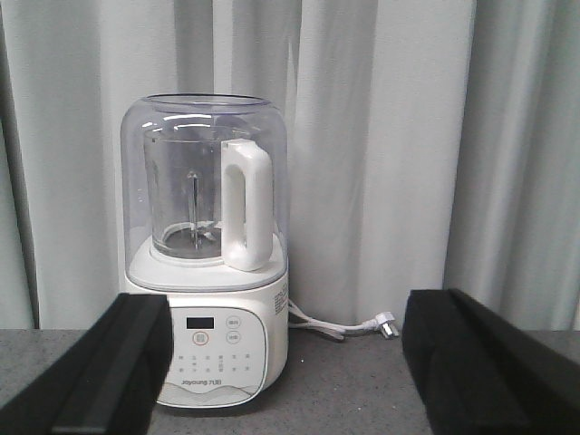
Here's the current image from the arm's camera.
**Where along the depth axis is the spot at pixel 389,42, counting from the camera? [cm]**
Somewhere near 63 cm.

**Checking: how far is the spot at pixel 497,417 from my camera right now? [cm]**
Its depth is about 7 cm.

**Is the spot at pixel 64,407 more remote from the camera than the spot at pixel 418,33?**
No

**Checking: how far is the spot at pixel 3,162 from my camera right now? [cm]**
About 64 cm.

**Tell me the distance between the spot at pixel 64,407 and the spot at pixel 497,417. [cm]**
Best guess: 7 cm.

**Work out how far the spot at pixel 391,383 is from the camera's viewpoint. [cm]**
61 cm from the camera.

